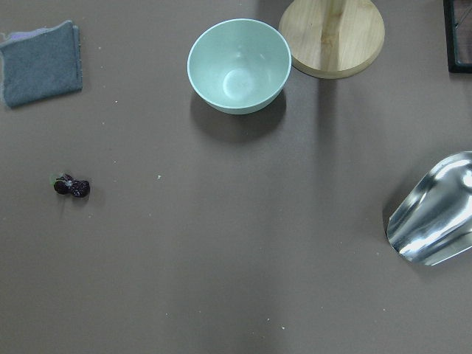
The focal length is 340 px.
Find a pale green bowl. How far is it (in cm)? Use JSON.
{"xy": [238, 66], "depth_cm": 48.7}
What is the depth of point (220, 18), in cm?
52.9
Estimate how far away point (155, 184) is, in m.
0.463
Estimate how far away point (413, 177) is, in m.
0.432
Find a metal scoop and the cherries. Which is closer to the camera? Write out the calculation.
Metal scoop: at (434, 214), depth ~ 39.2 cm
Cherries: at (71, 186), depth ~ 45.4 cm
Depths: 39.2 < 45.4
Closer to the camera: metal scoop
